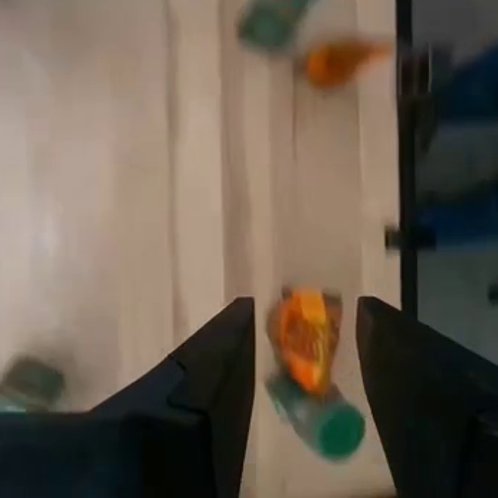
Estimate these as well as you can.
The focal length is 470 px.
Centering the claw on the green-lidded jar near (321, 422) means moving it 3.4 centimeters right and 18.2 centimeters down.
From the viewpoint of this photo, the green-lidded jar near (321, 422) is 33.8 centimeters away.
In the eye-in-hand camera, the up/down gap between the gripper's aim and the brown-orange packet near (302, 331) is 14.2 centimeters down.
